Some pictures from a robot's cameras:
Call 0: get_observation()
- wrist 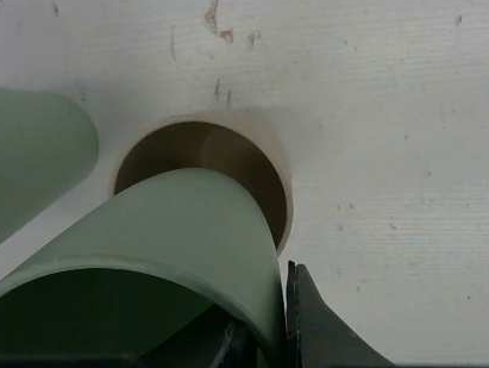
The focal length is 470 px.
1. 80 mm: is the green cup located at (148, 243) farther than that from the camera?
yes
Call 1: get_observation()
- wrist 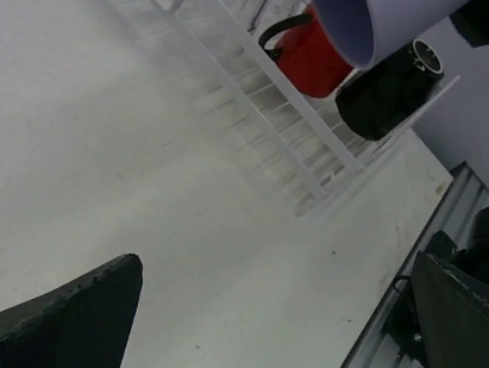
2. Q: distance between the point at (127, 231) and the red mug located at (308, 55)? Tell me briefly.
270 mm
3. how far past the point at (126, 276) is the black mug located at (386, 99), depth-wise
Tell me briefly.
380 mm farther.
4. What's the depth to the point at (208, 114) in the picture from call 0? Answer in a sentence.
The depth is 296 mm.
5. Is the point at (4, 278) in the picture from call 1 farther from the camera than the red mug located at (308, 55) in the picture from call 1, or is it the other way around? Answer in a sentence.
The farther one is the red mug located at (308, 55) in the picture from call 1.
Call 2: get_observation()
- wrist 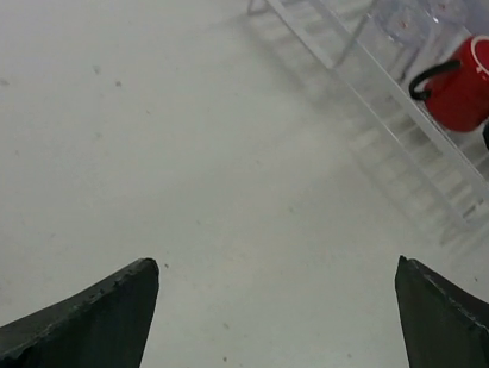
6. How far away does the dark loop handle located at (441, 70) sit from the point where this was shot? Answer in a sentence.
I'd estimate 516 mm.
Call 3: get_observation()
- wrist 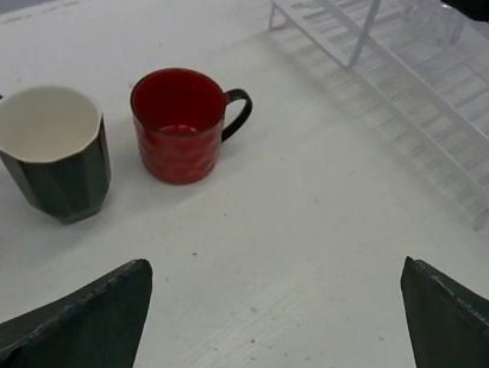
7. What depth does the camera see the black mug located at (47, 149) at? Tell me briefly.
384 mm.
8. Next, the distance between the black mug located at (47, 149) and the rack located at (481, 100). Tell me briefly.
Around 569 mm, point to point.
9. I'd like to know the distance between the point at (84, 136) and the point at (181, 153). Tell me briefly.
91 mm
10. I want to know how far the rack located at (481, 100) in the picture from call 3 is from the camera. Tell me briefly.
Roughly 644 mm.
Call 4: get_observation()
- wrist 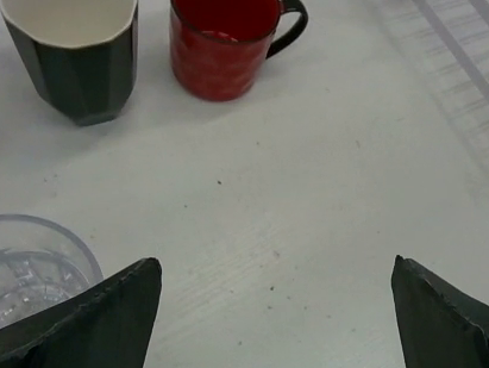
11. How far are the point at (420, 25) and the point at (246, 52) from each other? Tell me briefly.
roughly 278 mm
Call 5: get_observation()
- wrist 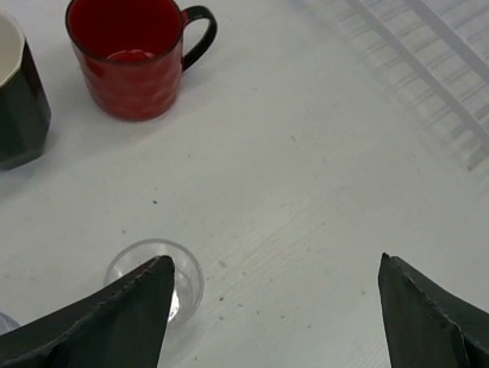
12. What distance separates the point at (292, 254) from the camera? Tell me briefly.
403 mm, roughly.
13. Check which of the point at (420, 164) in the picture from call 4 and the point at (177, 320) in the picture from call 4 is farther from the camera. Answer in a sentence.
The point at (420, 164) in the picture from call 4 is the farther one.
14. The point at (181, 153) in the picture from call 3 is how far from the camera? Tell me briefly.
Approximately 453 mm.
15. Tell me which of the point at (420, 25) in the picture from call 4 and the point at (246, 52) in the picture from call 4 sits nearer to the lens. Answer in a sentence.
The closer one is the point at (246, 52) in the picture from call 4.
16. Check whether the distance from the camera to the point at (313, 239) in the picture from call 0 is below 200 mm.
no
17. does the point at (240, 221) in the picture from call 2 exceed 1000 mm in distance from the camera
no
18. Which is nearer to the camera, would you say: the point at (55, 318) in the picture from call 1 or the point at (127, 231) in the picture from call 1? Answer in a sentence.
The point at (55, 318) in the picture from call 1 is closer.
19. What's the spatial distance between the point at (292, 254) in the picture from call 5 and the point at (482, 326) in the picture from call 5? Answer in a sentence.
I get 320 mm.
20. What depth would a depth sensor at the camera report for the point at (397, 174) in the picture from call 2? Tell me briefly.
Looks like 564 mm.
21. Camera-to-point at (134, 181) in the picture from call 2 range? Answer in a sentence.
I'd say 477 mm.
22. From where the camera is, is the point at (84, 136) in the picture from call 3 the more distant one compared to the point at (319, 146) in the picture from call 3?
no
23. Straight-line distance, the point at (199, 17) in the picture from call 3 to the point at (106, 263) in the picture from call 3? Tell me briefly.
Somewhere around 382 mm.
